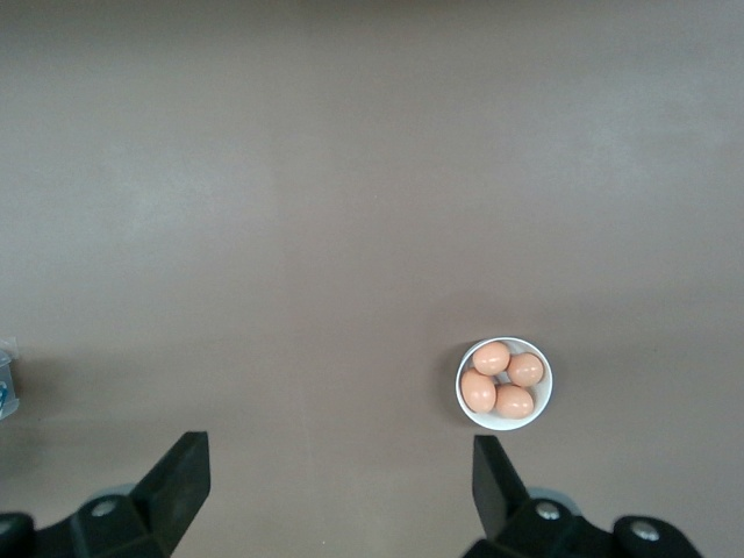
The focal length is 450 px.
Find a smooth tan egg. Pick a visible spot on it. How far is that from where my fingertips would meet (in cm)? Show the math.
Where the fingertips would meet: pixel (345, 444), depth: about 16.4 cm
Smooth tan egg: pixel (477, 386), depth: about 55.2 cm
Forward = object depth - fingertip depth = 55.2 - 16.4 = 38.8 cm
Right of the fingertips: about 13.7 cm
Down from the fingertips: about 7.0 cm
Distance = sqrt(forward^2 + right^2 + down^2) = sqrt(38.8^2 + 13.7^2 + 7.0^2) = 41.7 cm
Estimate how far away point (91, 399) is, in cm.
60.9
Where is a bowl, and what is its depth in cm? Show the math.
Position in the image: (492, 421)
Opposite edges: (503, 337), (503, 430)
Size in the image = 430 - 337 = 93 px
Real size: about 11.5 cm
Distance from the camera = focal length * real size / size in the image = 450 * 11.5 / 93 = 55.6 cm
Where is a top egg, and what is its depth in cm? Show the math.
Position in the image: (492, 357)
Opposite edges: (472, 358), (509, 358)
Size in the image = 509 - 472 = 37 px
Real size: about 4.6 cm
Distance from the camera = focal length * real size / size in the image = 450 * 4.6 / 37 = 55.9 cm
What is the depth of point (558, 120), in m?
0.555
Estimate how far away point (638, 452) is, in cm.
60.4
